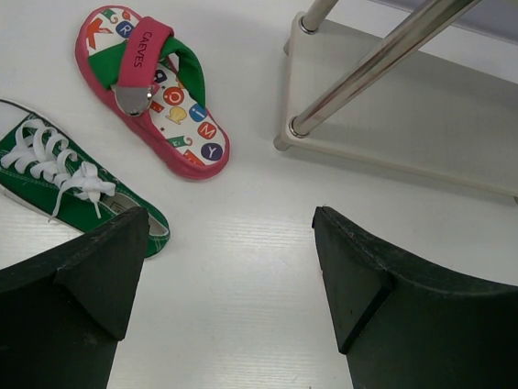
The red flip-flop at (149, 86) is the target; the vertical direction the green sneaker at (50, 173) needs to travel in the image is up.
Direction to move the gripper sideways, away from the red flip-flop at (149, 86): right.
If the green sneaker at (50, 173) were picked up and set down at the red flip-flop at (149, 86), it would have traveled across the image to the right.
